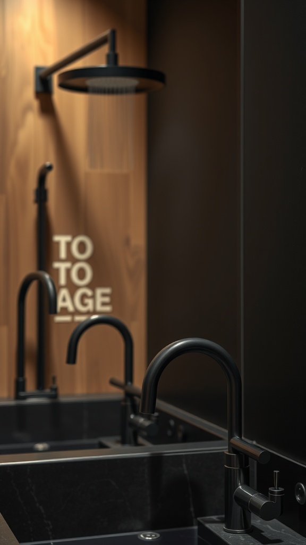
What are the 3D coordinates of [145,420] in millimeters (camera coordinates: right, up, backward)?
(-14, -278, -1378)

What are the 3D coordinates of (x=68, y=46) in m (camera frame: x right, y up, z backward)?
(-0.22, 0.58, -1.87)

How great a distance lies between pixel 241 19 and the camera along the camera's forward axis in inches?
52.9

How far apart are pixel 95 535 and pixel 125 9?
133 cm

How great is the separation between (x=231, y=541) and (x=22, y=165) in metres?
1.10

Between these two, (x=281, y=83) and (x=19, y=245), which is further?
(x=19, y=245)

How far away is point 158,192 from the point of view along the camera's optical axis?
1847mm

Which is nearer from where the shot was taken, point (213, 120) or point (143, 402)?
point (143, 402)

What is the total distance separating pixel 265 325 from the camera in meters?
1.24

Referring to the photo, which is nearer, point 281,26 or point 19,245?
point 281,26

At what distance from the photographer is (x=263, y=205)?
1249 mm

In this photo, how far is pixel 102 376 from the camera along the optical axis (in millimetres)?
1901

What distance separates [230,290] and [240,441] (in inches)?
16.6

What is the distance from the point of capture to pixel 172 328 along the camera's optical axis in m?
1.75

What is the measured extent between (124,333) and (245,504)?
0.54 meters

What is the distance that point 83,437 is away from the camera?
180 cm

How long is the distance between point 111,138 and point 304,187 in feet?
2.10

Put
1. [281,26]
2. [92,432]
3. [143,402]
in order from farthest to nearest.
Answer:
[92,432], [281,26], [143,402]

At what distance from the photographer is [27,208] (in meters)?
1.84

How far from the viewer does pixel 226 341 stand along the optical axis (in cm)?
144

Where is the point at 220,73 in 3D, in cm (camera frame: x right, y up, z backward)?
(14, 40, -148)

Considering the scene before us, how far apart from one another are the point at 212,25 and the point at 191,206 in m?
0.38

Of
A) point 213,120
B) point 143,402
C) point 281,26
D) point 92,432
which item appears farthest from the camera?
point 92,432
